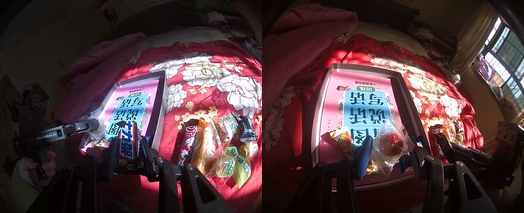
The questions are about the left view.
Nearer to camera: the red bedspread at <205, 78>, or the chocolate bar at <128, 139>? The chocolate bar is nearer the lens.
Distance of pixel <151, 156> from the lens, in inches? 3.3 in, roughly.
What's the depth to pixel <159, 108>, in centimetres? It's about 24.4 cm away.
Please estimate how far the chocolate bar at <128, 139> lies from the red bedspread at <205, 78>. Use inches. Looks like 10.4 in.
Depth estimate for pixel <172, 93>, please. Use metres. The camera is 0.256 m from pixel <172, 93>.
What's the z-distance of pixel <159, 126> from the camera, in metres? The camera is 0.186 m from pixel <159, 126>.
